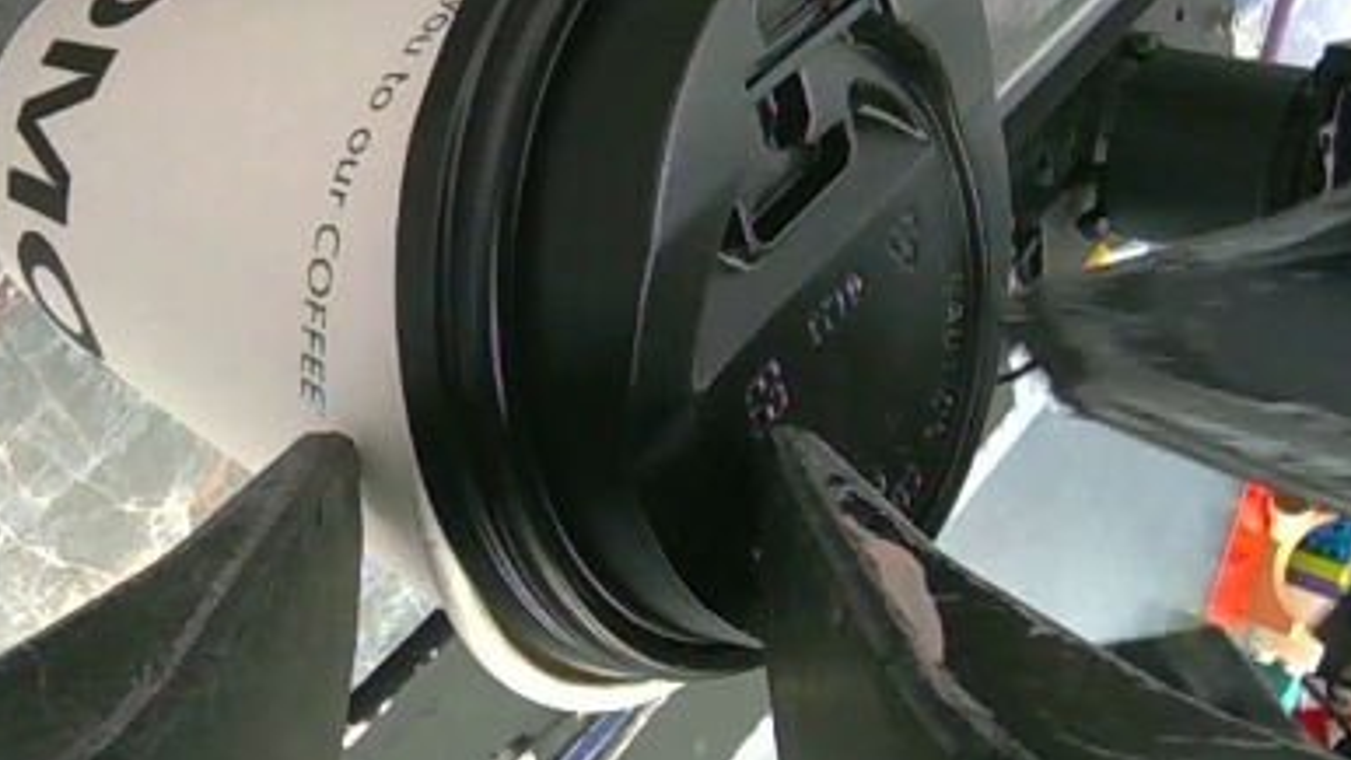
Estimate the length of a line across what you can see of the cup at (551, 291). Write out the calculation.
Actual span: about 10.6 cm
Edge pixels: (133, 385), (1004, 190)
Apparent span = sqrt((1004 - 133)^2 + (385 - 190)^2) = 893 px
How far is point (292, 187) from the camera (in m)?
0.153
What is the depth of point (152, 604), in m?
0.099
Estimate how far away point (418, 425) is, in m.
0.137
